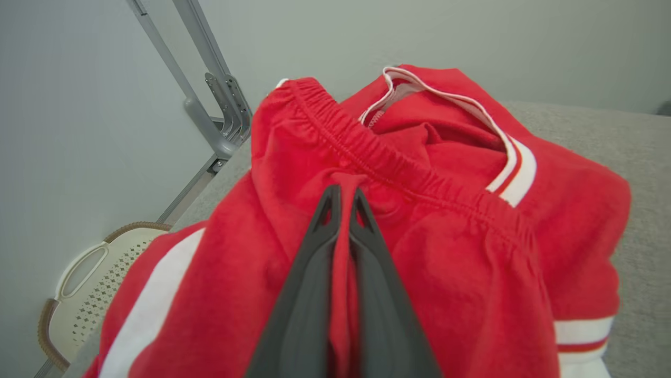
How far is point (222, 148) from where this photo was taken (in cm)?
65.1

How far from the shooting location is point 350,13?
38.1 centimetres

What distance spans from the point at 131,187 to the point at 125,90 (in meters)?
0.181

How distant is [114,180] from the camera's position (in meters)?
0.457

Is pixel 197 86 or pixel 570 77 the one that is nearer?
pixel 570 77

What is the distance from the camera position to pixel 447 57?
16.33 inches

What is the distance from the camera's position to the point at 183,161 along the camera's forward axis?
0.579 metres

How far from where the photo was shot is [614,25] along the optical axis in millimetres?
341

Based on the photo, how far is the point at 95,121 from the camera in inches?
16.30

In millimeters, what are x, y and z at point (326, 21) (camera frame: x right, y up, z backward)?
(-14, 265, -395)

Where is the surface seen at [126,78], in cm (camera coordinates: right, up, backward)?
(-38.1, 20.0, -44.6)

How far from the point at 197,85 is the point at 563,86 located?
0.715 metres

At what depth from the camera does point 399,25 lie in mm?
387

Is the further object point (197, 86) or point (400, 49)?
point (197, 86)

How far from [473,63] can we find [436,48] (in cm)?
6.9

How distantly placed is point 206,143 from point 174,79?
6.29 inches
